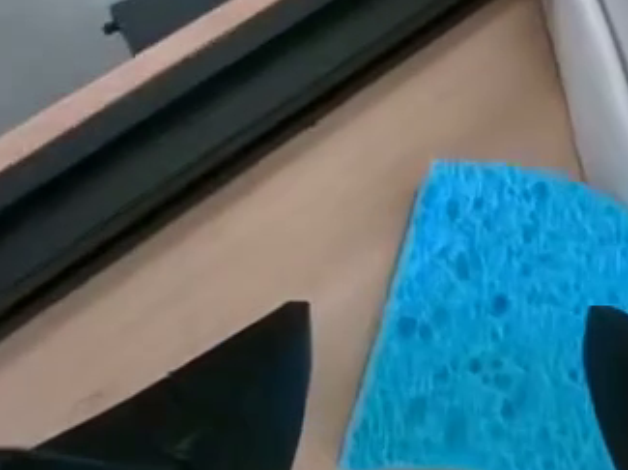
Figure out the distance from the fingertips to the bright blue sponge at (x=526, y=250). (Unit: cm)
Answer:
The distance separating the bright blue sponge at (x=526, y=250) from the fingertips is 3.6 centimetres.
